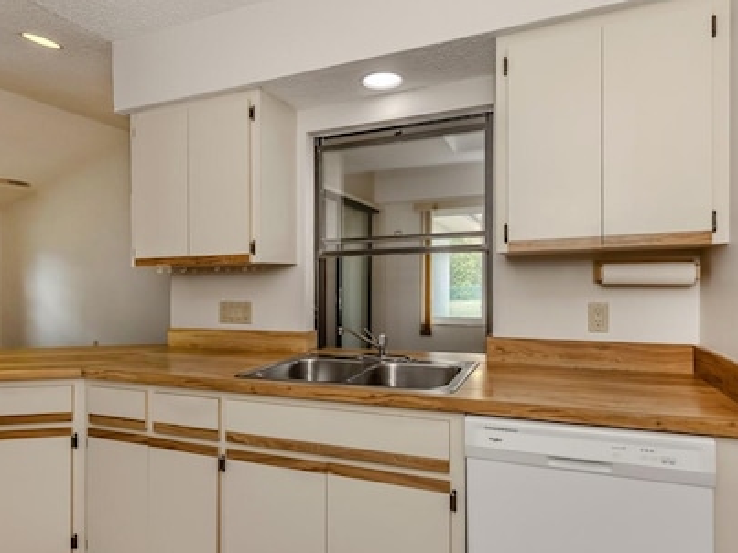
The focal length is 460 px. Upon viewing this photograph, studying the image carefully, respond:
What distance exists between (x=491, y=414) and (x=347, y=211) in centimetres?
151

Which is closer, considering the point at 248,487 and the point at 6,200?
the point at 248,487

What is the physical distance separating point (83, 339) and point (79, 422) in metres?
3.58

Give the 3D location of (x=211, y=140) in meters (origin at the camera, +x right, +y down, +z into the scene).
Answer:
(-0.75, -0.63, 2.30)

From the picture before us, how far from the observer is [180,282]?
278cm

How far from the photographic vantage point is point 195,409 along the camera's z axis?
1711 mm

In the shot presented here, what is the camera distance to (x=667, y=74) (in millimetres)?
1530

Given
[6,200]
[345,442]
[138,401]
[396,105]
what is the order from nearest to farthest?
1. [345,442]
2. [138,401]
3. [396,105]
4. [6,200]

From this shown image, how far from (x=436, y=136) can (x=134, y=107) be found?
1.52m

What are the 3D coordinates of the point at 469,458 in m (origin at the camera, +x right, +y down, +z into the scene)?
(0.29, 0.53, 1.28)

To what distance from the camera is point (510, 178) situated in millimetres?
1713

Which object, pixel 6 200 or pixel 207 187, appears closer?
pixel 207 187

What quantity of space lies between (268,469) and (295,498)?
14 cm

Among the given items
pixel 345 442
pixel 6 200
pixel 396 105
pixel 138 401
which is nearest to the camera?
pixel 345 442

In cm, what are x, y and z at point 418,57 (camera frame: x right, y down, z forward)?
(20, -85, 193)

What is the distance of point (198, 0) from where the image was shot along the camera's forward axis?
7.08 ft

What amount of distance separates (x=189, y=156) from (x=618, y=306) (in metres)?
2.06

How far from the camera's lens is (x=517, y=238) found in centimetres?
169

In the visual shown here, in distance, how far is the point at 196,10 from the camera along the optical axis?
2.22m

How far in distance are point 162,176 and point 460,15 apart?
1.58 metres

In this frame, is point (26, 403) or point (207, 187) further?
point (207, 187)

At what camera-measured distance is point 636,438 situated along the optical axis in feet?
3.64

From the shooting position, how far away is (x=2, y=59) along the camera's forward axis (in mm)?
2810
